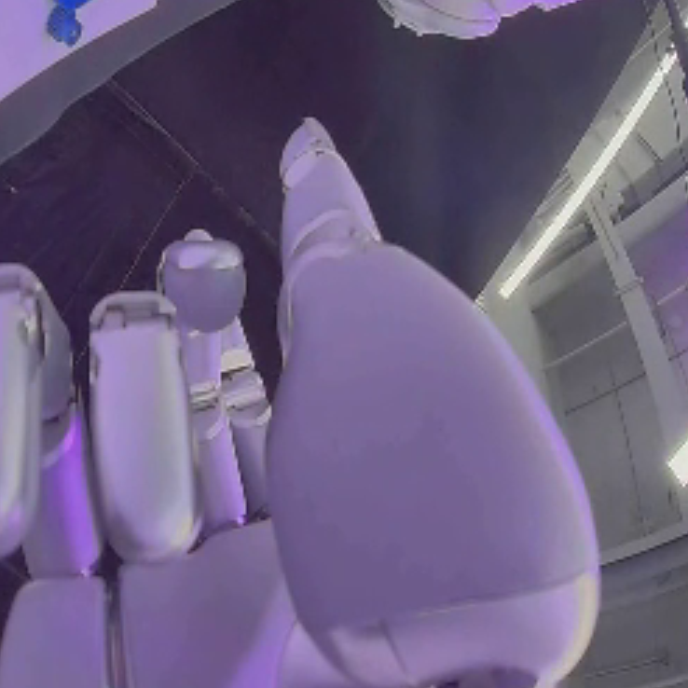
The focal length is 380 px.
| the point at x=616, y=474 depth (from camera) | 225 centimeters |
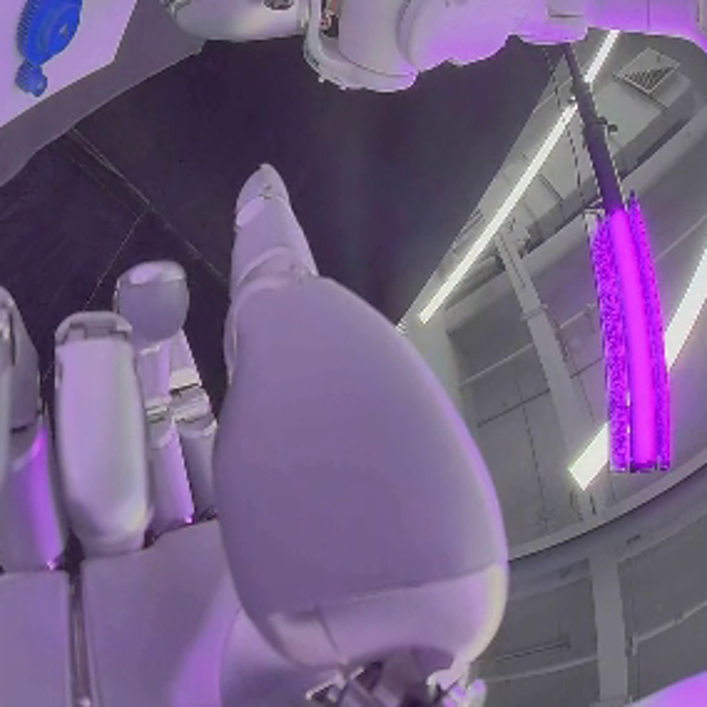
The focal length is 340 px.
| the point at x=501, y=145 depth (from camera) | 127 centimeters |
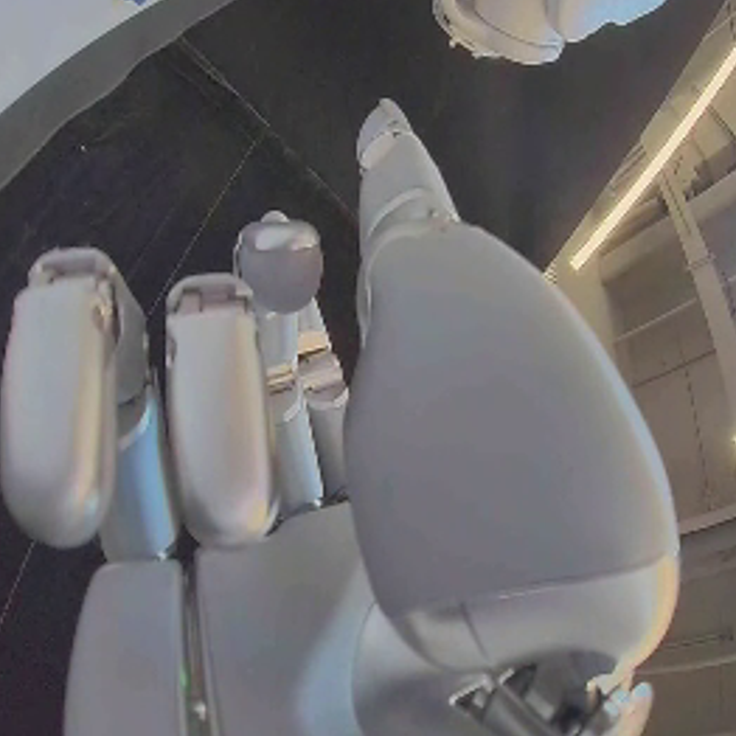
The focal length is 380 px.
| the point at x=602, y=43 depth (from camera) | 84 centimeters |
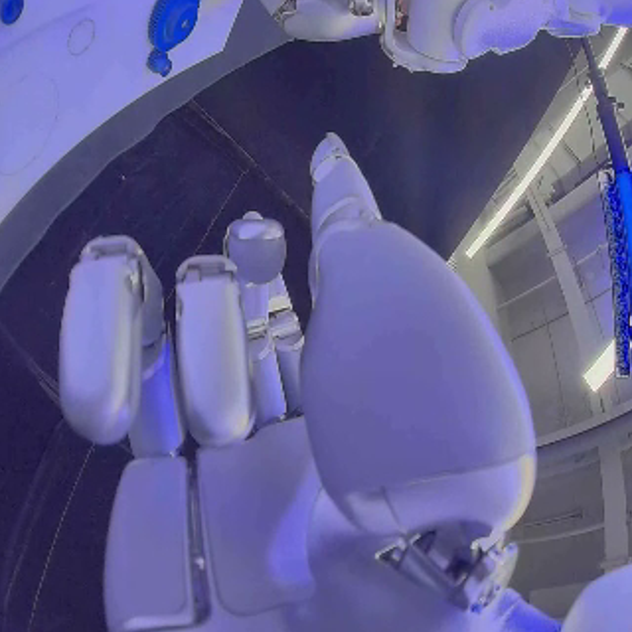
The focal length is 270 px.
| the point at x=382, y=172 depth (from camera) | 101 centimeters |
